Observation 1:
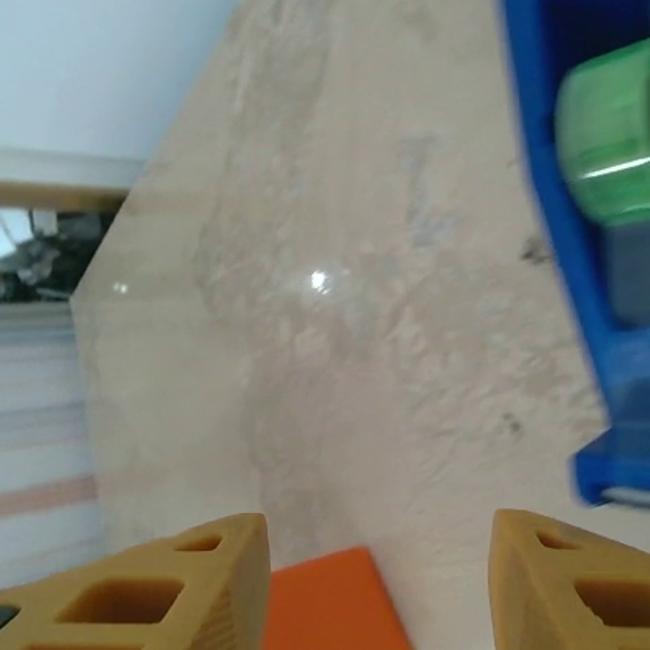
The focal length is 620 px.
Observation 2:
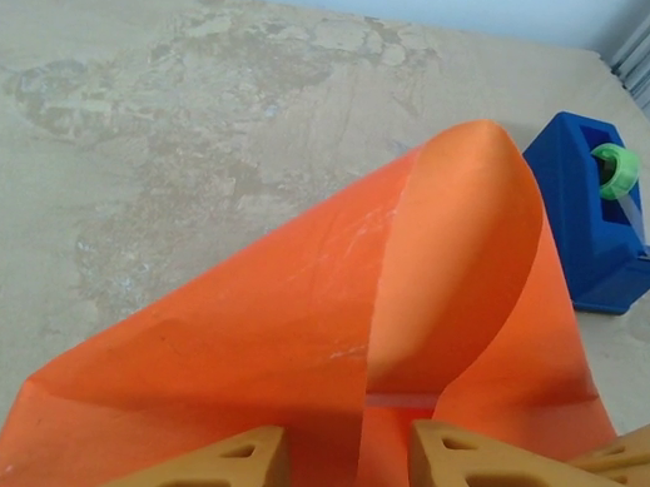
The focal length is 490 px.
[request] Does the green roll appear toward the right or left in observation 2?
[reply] right
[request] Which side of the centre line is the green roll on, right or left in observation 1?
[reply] right
